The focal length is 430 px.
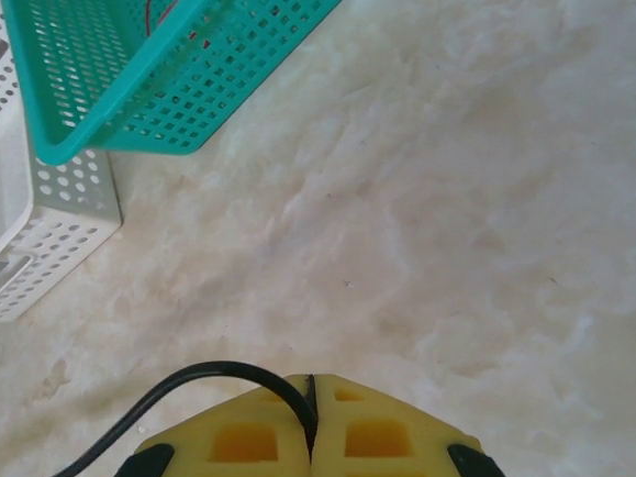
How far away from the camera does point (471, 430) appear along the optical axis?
0.209m

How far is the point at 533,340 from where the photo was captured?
0.203 m

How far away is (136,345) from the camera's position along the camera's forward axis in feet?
1.124

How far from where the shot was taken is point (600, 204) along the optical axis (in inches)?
7.85

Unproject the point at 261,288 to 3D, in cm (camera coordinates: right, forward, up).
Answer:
(-3.8, 28.9, -3.3)

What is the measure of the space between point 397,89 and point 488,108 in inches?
2.27

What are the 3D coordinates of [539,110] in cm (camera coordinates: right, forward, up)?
(11.3, 22.1, 6.6)

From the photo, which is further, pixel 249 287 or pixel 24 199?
pixel 24 199

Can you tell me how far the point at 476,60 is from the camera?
243 mm

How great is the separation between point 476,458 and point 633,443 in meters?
0.167

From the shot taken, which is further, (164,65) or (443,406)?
(164,65)

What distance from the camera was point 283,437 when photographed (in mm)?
67

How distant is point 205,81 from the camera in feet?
0.937

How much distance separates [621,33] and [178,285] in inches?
12.31

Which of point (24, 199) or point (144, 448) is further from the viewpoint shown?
point (24, 199)

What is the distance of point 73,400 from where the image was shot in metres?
0.371

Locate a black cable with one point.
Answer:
[221, 366]

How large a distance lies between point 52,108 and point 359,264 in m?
0.235
